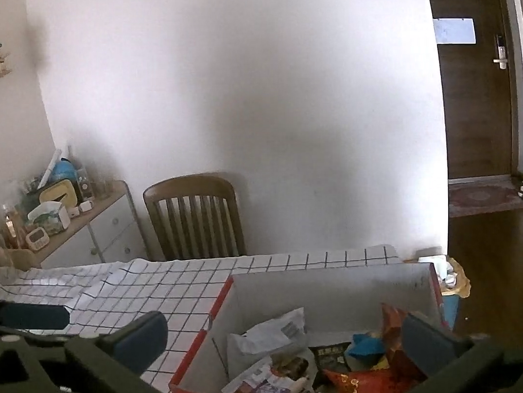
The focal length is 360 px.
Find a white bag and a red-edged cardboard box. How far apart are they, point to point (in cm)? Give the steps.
White bag: pixel (278, 336), depth ≈ 48.4 cm
Red-edged cardboard box: pixel (340, 299), depth ≈ 49.0 cm
Offset across the image ≈ 10.0 cm
Depth offset = 49.0 − 48.4 = 0.6 cm
Straight-line distance = √(offset across the image² + depth offset²) = √(10.0² + 0.6²) = 10.0 cm
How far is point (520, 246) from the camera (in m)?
1.852
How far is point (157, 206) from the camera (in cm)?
144.1
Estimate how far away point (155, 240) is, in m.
1.542
